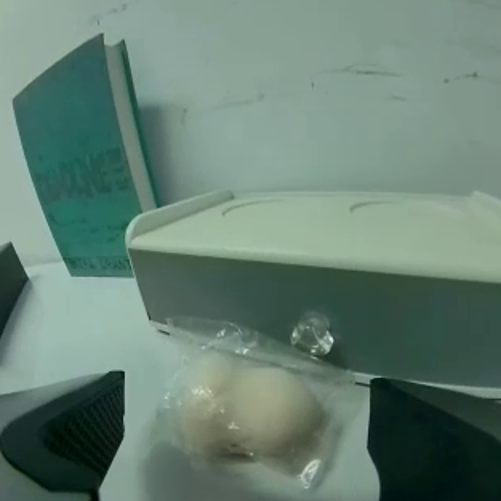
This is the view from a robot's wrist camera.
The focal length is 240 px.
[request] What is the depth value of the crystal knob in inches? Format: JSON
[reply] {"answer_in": 4}
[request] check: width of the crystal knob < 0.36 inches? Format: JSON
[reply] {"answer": false}
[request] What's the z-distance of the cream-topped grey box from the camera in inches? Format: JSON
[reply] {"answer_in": 4}
